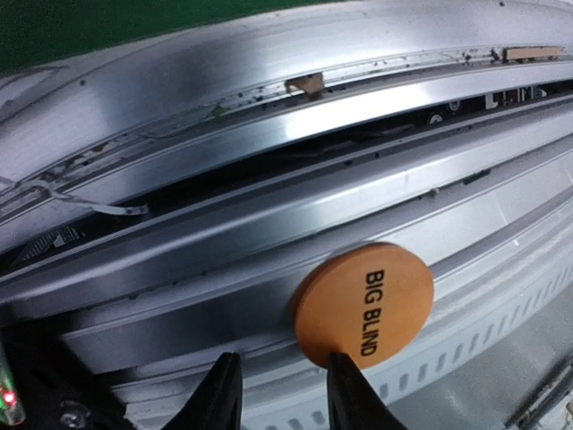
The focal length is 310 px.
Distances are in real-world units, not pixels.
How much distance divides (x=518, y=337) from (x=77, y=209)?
24.5cm

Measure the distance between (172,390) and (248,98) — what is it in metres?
0.104

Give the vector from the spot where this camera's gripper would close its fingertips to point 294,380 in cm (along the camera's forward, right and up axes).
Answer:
(0.9, 0.3, -1.2)

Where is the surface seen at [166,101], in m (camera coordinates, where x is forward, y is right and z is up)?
(0.073, -0.031, 0.029)

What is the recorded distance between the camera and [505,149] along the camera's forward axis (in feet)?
0.280

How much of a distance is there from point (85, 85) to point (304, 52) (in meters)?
0.061

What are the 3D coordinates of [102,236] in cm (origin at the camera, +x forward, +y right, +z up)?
(8.4, -5.7, -0.8)

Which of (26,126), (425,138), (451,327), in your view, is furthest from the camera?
(451,327)

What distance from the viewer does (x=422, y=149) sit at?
0.084 metres

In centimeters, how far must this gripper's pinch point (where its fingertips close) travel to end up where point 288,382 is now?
1.6

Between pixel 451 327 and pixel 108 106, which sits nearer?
pixel 108 106

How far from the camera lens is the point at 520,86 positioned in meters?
0.098

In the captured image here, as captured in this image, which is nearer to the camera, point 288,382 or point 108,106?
point 108,106

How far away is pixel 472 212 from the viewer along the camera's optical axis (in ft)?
0.302

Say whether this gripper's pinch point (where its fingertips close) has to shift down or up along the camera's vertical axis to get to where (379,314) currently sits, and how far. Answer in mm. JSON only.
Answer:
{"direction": "up", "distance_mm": 19}

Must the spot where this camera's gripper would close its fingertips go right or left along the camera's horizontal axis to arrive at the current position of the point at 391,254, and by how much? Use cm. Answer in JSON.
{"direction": "right", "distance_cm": 3.1}

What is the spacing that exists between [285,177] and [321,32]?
4.3 cm

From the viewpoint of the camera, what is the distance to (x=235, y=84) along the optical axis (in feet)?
0.248

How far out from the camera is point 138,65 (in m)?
0.067

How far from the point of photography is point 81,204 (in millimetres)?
79

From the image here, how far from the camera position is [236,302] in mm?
84

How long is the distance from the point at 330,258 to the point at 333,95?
47 millimetres

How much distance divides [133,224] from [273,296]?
48mm

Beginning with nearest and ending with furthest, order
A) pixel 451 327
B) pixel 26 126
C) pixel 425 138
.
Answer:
pixel 26 126 → pixel 425 138 → pixel 451 327

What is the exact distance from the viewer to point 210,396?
0.066 meters

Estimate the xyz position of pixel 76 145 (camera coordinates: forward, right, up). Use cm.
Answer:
(7.1, -5.8, 1.8)
